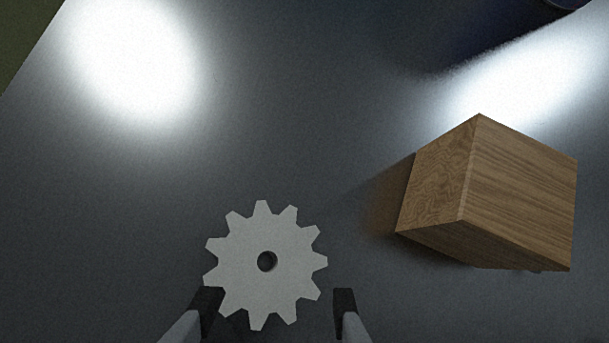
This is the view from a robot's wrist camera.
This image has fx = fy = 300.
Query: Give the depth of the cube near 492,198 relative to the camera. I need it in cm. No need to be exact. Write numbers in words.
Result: Thirteen centimetres
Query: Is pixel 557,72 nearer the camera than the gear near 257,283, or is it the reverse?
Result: The gear near 257,283
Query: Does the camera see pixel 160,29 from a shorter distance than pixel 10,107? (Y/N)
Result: N
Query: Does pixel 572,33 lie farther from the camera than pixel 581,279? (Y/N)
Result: Y
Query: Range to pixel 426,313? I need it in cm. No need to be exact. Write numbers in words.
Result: Seventeen centimetres
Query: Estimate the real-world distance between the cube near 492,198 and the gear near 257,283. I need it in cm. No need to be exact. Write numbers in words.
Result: Eleven centimetres
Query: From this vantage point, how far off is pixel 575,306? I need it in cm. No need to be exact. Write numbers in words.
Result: Nineteen centimetres
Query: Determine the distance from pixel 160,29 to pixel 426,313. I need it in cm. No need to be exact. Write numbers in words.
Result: Twenty-two centimetres
